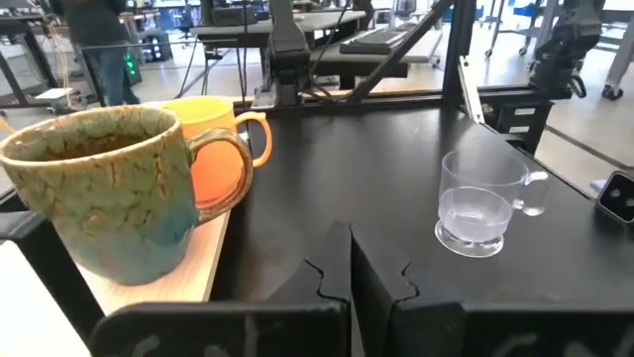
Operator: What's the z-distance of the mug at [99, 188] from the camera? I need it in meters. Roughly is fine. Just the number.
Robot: 0.17
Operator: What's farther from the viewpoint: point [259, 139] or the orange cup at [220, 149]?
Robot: point [259, 139]
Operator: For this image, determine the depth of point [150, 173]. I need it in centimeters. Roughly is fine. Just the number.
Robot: 19
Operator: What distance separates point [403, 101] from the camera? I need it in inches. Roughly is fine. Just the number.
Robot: 27
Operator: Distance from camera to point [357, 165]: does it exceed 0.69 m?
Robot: No
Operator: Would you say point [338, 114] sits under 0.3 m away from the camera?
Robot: No
